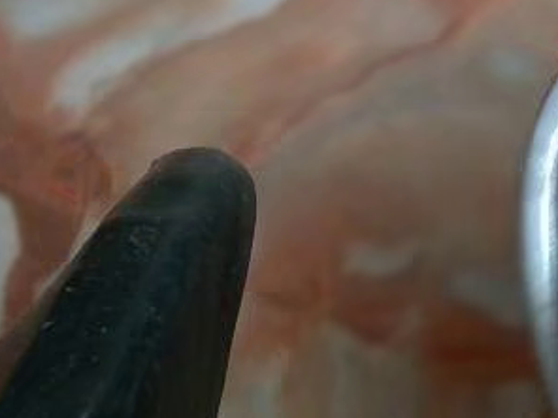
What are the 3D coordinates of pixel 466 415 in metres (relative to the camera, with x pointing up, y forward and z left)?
(-0.040, 0.147, -0.036)

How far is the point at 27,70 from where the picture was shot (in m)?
0.195

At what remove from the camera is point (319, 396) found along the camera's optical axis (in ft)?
0.493

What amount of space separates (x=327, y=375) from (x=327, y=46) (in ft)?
0.293

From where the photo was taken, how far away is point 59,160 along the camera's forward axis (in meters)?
0.180

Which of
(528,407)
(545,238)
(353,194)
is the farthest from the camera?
(353,194)

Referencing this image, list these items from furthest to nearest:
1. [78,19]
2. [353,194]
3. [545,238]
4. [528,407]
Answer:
[78,19] > [353,194] > [528,407] > [545,238]

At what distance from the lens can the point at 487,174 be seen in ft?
0.580

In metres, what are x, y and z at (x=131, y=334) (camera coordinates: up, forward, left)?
(-0.010, 0.067, 0.012)

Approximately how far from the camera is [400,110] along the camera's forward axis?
0.615 ft

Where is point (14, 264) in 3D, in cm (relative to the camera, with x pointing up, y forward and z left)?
(-1.1, 16.7, 5.3)

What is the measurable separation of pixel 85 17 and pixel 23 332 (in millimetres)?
151

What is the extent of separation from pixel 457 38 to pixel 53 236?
0.369 ft

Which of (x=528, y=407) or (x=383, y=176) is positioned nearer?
(x=528, y=407)

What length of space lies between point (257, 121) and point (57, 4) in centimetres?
6.5

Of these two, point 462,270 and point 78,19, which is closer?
point 462,270

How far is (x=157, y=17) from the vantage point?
20.4 cm

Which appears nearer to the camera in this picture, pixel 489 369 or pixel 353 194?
pixel 489 369

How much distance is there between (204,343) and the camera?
8.0 centimetres

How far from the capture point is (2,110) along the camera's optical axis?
0.188 m

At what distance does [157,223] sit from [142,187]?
0.042 feet

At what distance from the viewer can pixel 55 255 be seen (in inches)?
6.60

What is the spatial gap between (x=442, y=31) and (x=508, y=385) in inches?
3.92
